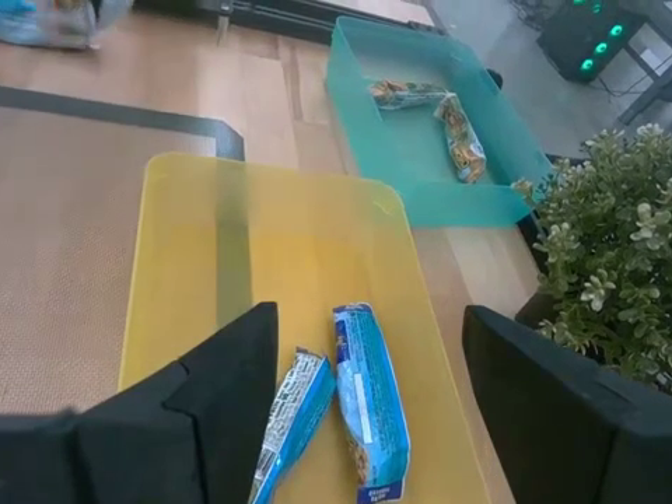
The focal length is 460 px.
Query: For this photo, is the point at (543,46) or the point at (613,349) closer to the camera?
Options: the point at (613,349) | the point at (543,46)
Result: the point at (613,349)
Query: which is deeper the point at (342,219) or the point at (588,72)
Options: the point at (588,72) | the point at (342,219)
Result: the point at (588,72)
Query: Find the real distance, not the image one, between the point at (310,119) and the point at (515,426).
Options: 28.7 cm | 45.0 cm | 18.2 cm | 70.8 cm
Result: 45.0 cm
